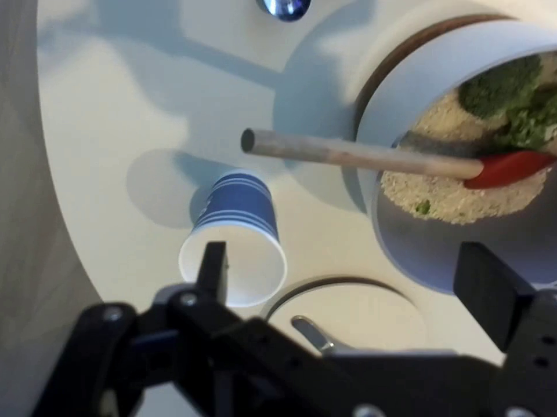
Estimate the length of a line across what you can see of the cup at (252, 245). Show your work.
Actual size ≈ 8.1 cm
Edges: (198, 217), (286, 263)
Size in pixels = √((286 - 198)² + (263 - 217)²) = 99 px
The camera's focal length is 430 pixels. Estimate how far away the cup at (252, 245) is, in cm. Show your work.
Distance = focal length · actual size / size in pixels = 430 · 8.1 / 99 = 35.2 cm
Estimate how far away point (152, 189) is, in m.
0.438
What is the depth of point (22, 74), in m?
1.158
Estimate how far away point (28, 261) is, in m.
1.521
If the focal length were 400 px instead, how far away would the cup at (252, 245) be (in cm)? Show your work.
Distance = focal length · actual size / size in pixels = 400 · 8.1 / 99 = 32.7 cm
